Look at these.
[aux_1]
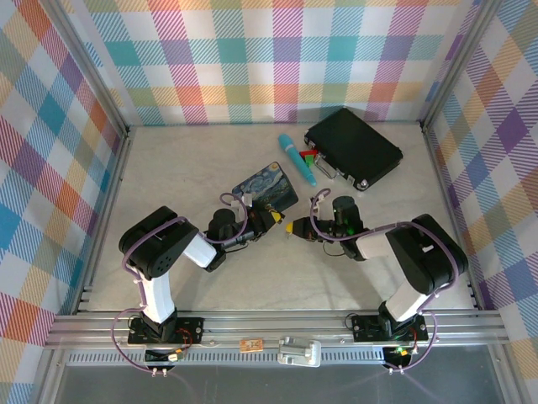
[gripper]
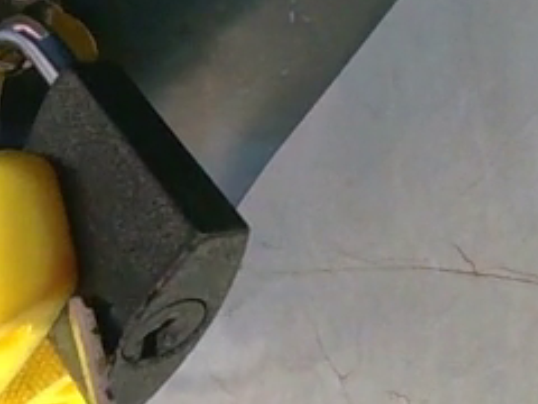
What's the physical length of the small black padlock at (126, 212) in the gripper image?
34 mm
